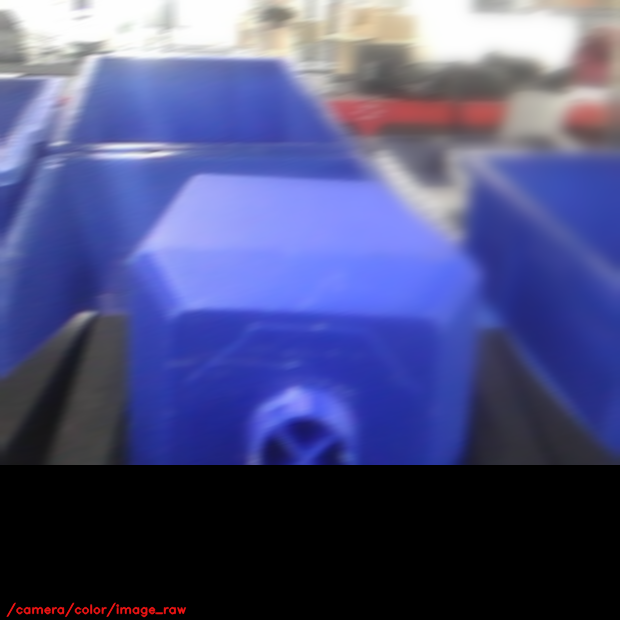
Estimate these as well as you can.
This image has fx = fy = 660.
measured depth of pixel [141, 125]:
109.3 cm
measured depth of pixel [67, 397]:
9.6 cm
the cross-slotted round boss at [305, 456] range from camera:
8.1 cm
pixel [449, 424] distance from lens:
8.6 cm
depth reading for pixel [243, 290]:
8.0 cm
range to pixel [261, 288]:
8.1 cm
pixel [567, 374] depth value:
56.3 cm
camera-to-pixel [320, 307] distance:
7.8 cm
